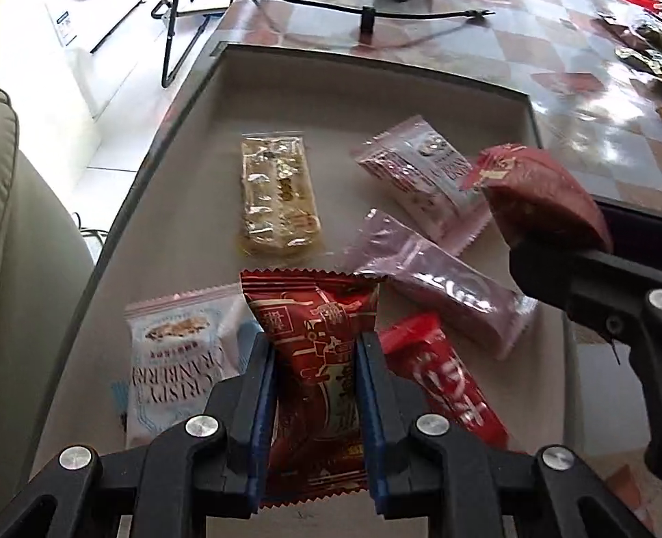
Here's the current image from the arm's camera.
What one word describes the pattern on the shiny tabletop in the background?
checkered
So is the red bar located at (452, 387) further from the camera than 80 millimeters, would you say?
yep
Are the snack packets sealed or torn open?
sealed
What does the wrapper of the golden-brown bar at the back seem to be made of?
clear plastic
